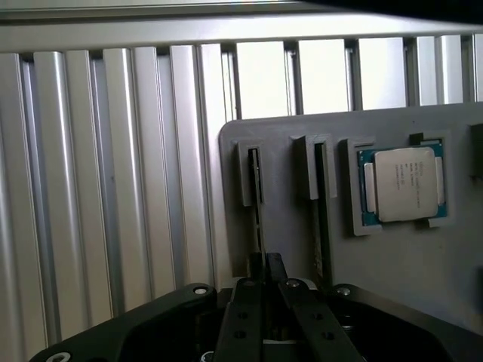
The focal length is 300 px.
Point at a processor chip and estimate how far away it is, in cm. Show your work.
Location: (406, 176)
Edge pixels: (404, 149), (408, 219)
Span in pixels = sqrt((408 - 404)**2 + (219 - 149)**2) = 70 px
True span ~ 4.1 cm
Distance from the camera = focal length * true span / span in pixels = 300 * 4.1 / 70 = 17.6 cm
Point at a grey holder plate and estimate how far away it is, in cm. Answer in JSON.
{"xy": [425, 265], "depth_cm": 18.7}
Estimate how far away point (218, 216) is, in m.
0.18
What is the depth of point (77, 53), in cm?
17.6
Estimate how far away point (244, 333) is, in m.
0.08
